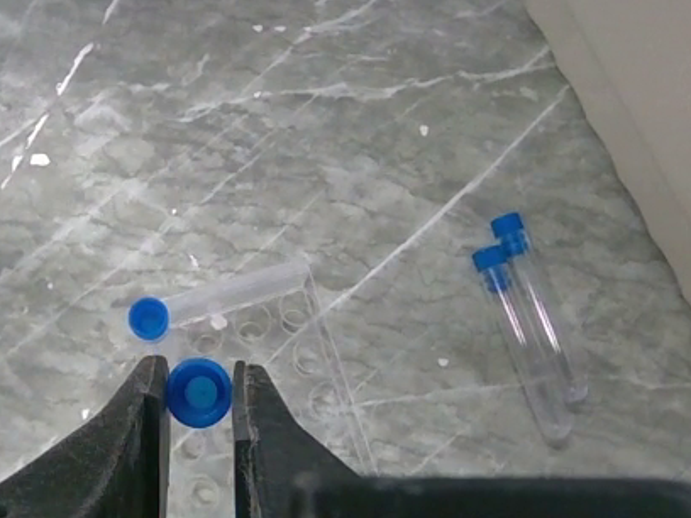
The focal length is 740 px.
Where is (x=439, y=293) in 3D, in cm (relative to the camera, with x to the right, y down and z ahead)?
(4.0, 1.6, 33.3)

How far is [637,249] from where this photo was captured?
1.155 ft

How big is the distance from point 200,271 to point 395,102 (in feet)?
0.402

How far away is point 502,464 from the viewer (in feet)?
1.036

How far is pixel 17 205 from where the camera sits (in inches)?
12.44

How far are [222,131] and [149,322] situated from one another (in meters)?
0.138

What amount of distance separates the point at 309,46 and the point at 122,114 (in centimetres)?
9.5

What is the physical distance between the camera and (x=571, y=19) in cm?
33.7

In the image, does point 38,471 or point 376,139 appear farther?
point 376,139

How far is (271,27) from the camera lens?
1.176 ft

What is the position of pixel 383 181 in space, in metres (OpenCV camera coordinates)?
(0.016, -0.035, 0.344)

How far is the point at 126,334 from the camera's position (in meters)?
0.307

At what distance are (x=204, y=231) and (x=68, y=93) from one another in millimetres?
94

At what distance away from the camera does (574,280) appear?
0.344 metres

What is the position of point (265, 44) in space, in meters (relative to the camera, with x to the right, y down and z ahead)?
(-0.040, -0.103, 0.355)

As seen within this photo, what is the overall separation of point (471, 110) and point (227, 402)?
10.01 inches

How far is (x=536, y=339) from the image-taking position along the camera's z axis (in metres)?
0.333

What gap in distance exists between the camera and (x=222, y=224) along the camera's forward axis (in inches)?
12.89

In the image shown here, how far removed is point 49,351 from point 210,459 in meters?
0.083

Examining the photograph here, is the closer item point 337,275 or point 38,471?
point 38,471

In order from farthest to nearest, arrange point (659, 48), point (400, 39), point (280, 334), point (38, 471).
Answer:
1. point (400, 39)
2. point (280, 334)
3. point (659, 48)
4. point (38, 471)

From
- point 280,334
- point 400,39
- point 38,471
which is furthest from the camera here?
point 400,39
